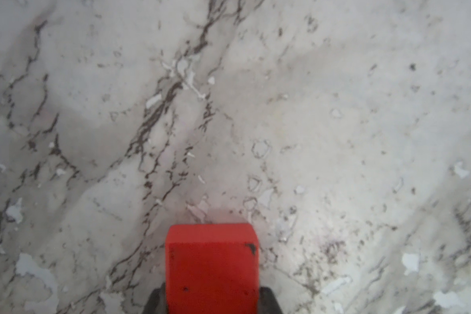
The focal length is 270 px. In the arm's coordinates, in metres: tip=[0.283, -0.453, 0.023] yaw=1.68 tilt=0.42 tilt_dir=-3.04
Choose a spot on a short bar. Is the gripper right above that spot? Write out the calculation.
Short bar: at (211, 277)
Going straight down, the gripper lands at: (204, 299)
Offset right in the picture ≈ 0.003 m
Offset up in the picture ≈ 0.015 m
Picture right, in the arm's axes = (cos(yaw), sin(yaw)) = (cos(1.68), sin(1.68)) = (-0.109, 0.994)
Picture up, in the arm's axes = (-sin(yaw), cos(yaw)) = (-0.994, -0.109)
Move = offset right × picture right + offset up × picture up = 0.003 × (-0.109, 0.994) + 0.015 × (-0.994, -0.109) = (-0.015, 0.001) m
Target = tip + move = (0.283, -0.453) + (-0.015, 0.001) = (0.268, -0.452) m
Length of the move = √((-0.015)² + 0.001²) = 0.015 m
Lined up (within 0.02 m)? 0.015 < 0.02, so yes
